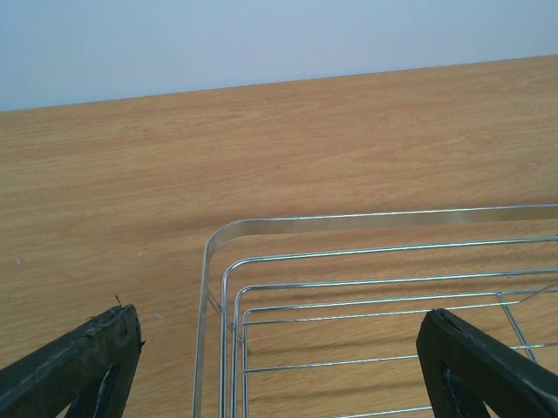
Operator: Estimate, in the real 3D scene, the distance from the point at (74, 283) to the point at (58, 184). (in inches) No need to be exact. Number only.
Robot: 5
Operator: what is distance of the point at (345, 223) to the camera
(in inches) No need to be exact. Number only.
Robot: 8
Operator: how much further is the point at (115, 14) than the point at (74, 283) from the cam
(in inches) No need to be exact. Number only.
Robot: 3
